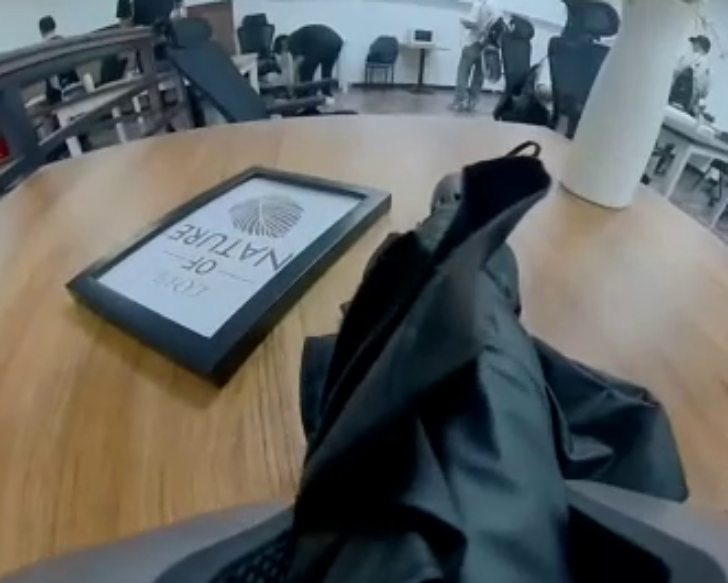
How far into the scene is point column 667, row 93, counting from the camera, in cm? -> About 24.6 centimetres from the camera.
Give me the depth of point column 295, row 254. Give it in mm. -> The depth is 228 millimetres.
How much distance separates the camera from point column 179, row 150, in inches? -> Looks like 18.3 inches.
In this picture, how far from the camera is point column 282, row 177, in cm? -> Approximately 32.7 centimetres.
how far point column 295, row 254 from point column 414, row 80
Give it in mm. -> Roughly 5731 millimetres.
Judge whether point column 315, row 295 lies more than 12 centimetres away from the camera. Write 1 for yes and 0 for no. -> 1
